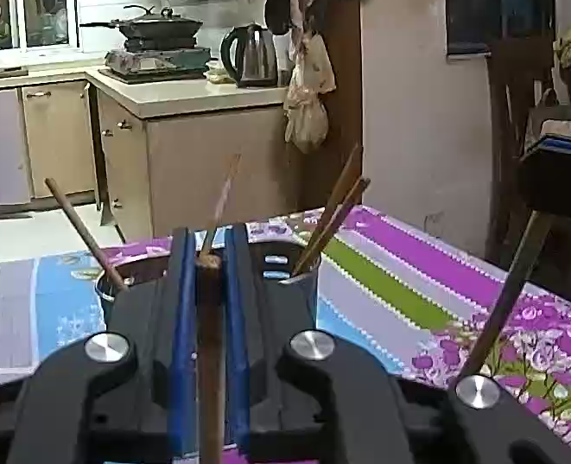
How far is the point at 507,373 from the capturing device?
43.5 cm

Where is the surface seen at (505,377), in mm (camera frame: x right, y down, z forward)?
(195, 136, 432)

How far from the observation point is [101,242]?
2.412 metres

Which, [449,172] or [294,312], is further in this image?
[449,172]

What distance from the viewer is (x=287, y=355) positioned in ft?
0.273

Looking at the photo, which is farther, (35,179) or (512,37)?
(35,179)

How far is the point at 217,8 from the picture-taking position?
2217 mm

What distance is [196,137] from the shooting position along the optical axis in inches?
62.24

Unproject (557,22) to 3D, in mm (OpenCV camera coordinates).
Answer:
(1232, -834, 1984)

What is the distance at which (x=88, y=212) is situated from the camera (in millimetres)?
2788

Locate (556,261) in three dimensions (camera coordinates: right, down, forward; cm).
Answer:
(96.3, 14.7, 171.5)

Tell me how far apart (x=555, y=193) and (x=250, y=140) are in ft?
5.146

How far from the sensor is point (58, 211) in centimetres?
282.9

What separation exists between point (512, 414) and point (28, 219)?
118.75 inches

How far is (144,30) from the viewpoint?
6.558 ft

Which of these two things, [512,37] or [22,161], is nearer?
[512,37]

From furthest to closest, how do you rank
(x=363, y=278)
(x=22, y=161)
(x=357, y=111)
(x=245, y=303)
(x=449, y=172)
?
(x=22, y=161) > (x=449, y=172) > (x=357, y=111) > (x=363, y=278) > (x=245, y=303)

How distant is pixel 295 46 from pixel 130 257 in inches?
39.68

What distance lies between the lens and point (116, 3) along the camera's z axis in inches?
117.23

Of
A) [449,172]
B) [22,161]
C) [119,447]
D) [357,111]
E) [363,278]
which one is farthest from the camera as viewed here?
[22,161]

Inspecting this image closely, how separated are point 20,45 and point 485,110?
9.060 feet

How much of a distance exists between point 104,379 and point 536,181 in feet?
0.397

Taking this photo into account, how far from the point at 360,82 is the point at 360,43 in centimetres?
11.0
